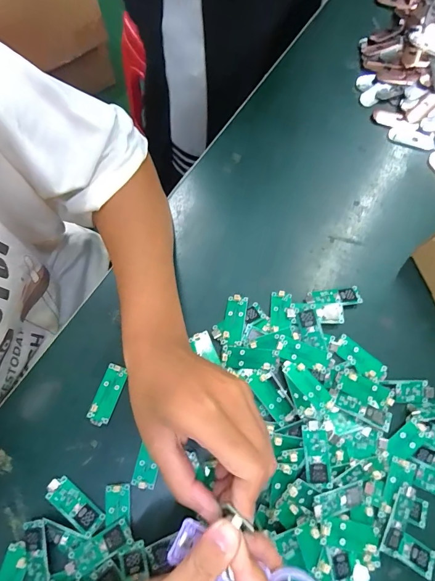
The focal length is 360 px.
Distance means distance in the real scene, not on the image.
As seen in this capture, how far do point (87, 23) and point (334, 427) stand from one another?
129.7 cm

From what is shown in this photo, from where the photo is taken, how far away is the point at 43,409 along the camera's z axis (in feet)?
1.020

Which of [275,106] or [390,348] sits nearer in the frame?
[390,348]

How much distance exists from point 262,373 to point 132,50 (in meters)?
0.836

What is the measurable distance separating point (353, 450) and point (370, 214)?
0.228m

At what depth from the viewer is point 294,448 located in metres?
0.289

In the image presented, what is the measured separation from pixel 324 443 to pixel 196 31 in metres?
0.456

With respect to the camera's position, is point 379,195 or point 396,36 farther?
point 396,36

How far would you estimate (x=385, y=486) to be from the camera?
0.291m

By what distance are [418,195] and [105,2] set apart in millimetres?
1156

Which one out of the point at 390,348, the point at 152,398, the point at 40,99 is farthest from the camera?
the point at 390,348

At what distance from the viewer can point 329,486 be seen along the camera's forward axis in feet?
0.920

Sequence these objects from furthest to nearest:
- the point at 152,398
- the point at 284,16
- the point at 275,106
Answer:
the point at 284,16
the point at 275,106
the point at 152,398

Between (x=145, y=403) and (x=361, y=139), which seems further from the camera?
(x=361, y=139)

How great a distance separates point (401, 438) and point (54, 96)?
390 mm

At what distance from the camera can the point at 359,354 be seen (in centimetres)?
32.6

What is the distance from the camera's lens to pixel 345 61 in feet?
1.380

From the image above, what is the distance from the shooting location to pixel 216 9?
1.553 feet

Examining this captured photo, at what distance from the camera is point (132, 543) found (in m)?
0.275

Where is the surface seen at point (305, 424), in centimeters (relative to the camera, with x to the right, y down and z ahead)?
(7.1, 10.7, 28.8)

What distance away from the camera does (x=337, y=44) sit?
43.2cm

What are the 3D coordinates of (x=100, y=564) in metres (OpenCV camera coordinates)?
(-0.088, 0.207, 0.271)

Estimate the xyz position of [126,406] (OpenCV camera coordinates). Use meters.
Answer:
(-0.079, 0.101, 0.310)
